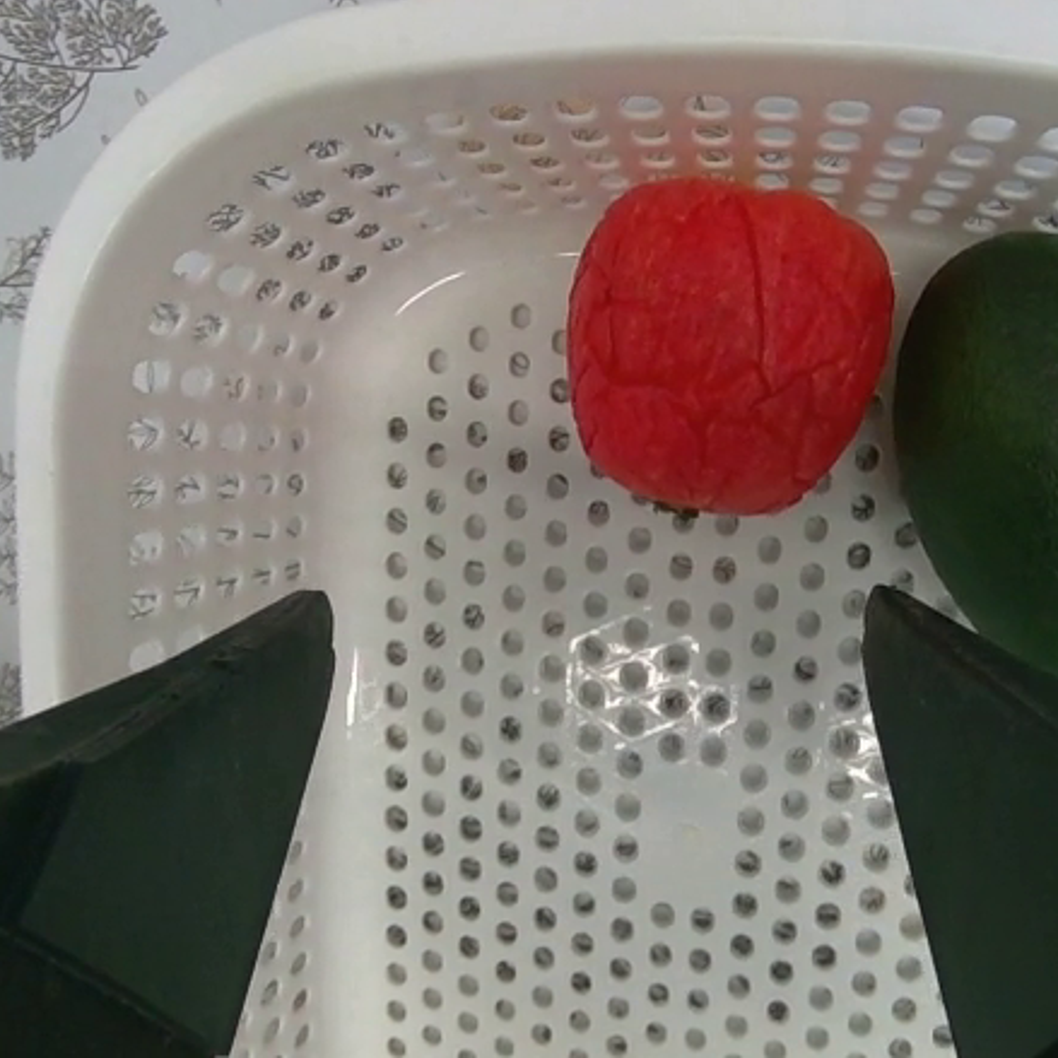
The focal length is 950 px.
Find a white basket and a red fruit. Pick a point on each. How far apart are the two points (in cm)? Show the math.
White basket: at (596, 827), depth ~ 25.0 cm
Red fruit: at (731, 309), depth ~ 16.3 cm
Offset across the image ~ 12.3 cm
Depth offset = 25.0 - 16.3 = 8.7 cm
Distance = sqrt(offset across the image**2 + depth offset**2) = sqrt(12.3**2 + 8.7**2) = 15.1 cm
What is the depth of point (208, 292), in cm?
18.6
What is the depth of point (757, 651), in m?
0.237
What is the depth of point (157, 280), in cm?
17.3
